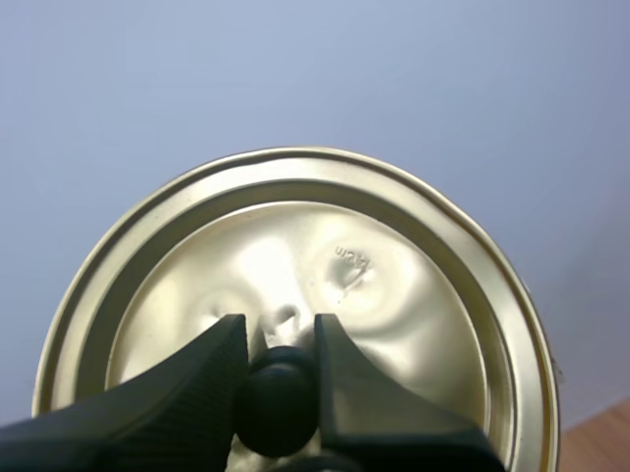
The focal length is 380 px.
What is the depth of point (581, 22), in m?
0.331
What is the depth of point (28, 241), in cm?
34.4
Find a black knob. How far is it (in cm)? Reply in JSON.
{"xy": [277, 398], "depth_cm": 11.0}
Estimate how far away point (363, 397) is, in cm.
6.9
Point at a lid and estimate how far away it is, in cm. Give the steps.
Location: (285, 235)
Endpoints: (81, 269), (538, 323)
Apparent span = sqrt((538 - 81)^2 + (323 - 269)^2) = 460 px
Actual span: about 16.6 cm
Depth = focal length * actual span / apparent span = 380 * 16.6 / 460 = 13.7 cm
